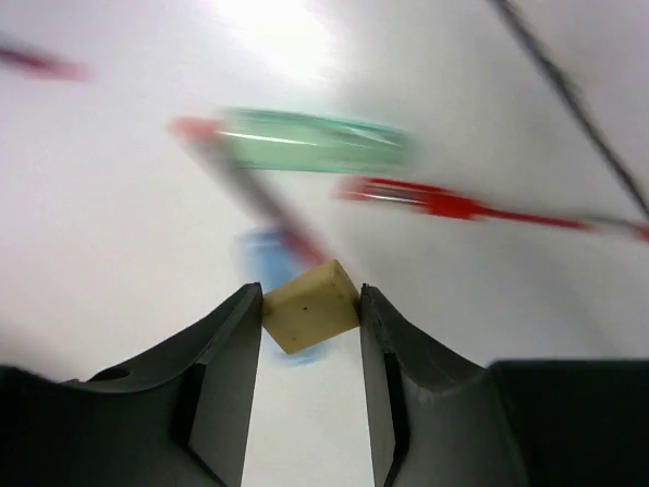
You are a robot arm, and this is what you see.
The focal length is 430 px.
Of the two, the spot at x=271, y=113 and the spot at x=223, y=450, which is closest to the camera?
Answer: The spot at x=223, y=450
Find the depth of the red pen at x=454, y=205.
Answer: Approx. 20.2 cm
What's the camera's distance to the spot at x=193, y=187?
Answer: Approx. 22.4 cm
